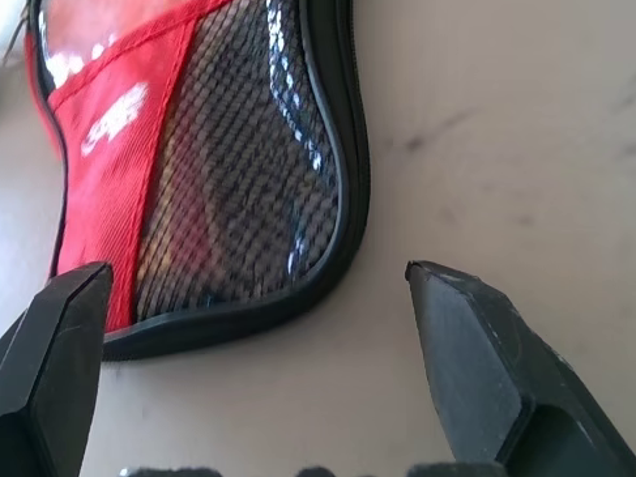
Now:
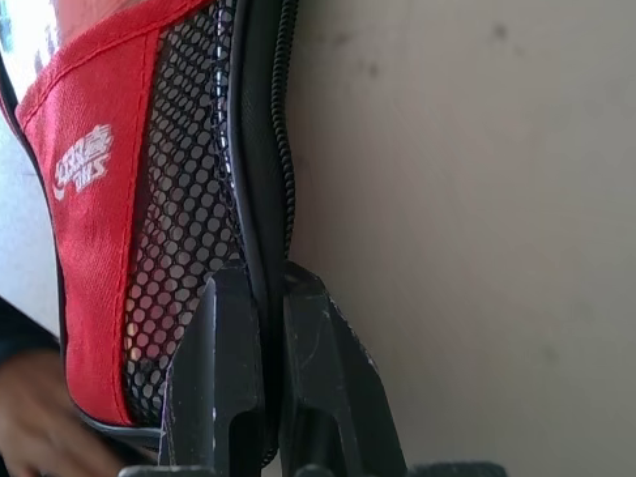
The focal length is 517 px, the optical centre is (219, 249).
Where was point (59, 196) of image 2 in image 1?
moved
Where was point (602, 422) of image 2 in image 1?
out of view
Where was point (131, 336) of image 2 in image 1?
moved
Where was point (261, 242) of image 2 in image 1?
moved
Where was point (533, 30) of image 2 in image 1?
out of view
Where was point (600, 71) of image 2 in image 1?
out of view
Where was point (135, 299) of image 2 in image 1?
moved
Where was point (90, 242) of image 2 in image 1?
moved
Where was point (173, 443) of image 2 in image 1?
on the gripper
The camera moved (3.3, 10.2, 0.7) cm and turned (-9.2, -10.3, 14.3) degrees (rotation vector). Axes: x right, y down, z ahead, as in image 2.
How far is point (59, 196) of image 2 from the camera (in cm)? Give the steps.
Match in image 1: it moved, so can't triangulate
Estimated depth ≈ 16.1 cm
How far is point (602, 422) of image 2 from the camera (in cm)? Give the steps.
Match in image 1: out of view, so can't triangulate
Estimated depth ≈ 8.3 cm
